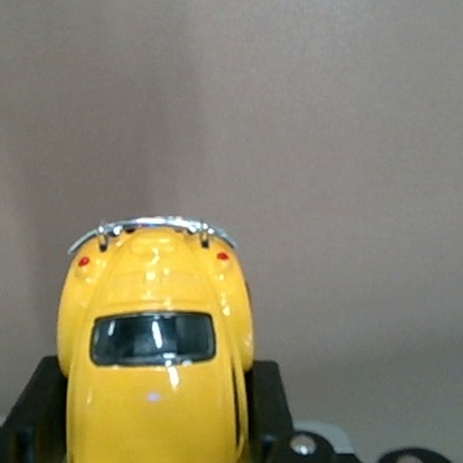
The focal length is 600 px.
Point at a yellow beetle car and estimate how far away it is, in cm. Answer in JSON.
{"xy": [156, 328], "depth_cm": 12.9}
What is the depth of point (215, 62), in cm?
23.6
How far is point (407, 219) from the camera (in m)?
0.242
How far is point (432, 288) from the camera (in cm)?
24.4
